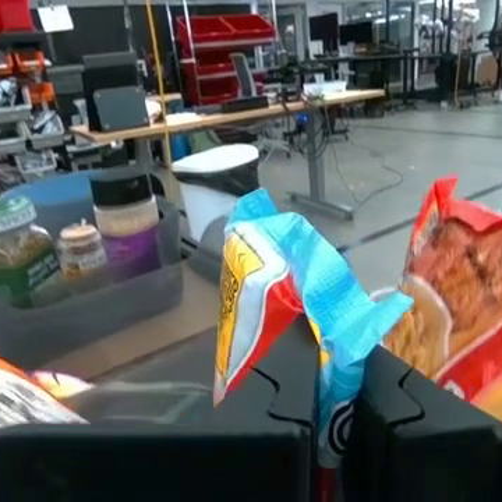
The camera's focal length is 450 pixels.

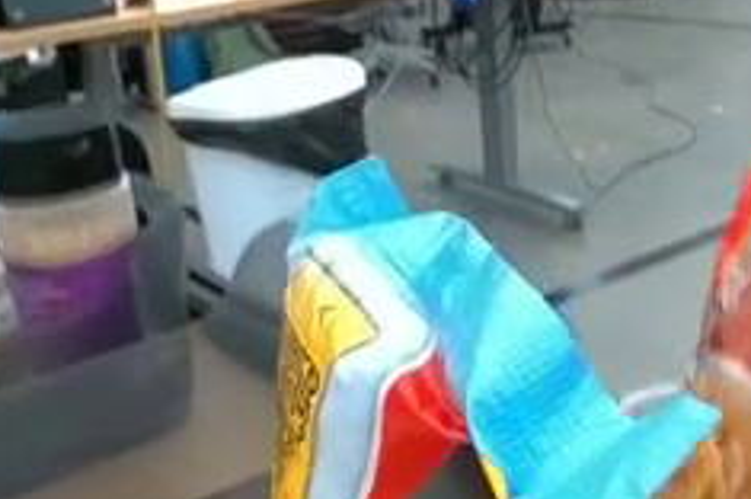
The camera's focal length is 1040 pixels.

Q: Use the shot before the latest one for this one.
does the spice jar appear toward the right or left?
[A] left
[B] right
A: [A]
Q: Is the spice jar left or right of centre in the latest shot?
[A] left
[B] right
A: [A]
